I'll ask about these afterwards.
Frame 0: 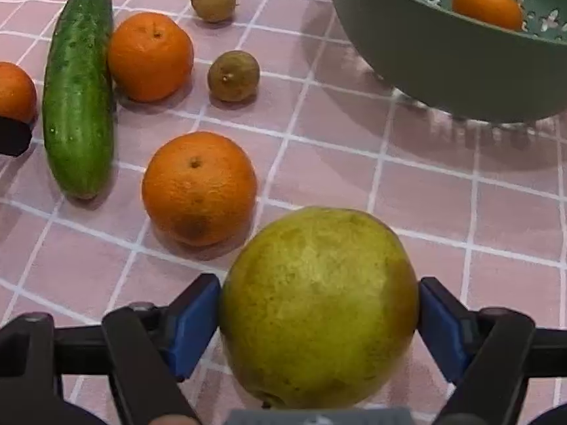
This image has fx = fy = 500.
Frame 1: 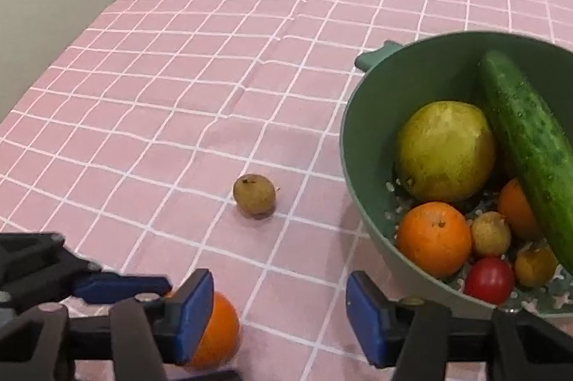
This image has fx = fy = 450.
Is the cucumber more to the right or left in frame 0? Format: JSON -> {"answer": "left"}
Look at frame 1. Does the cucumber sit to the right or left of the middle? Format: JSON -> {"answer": "right"}
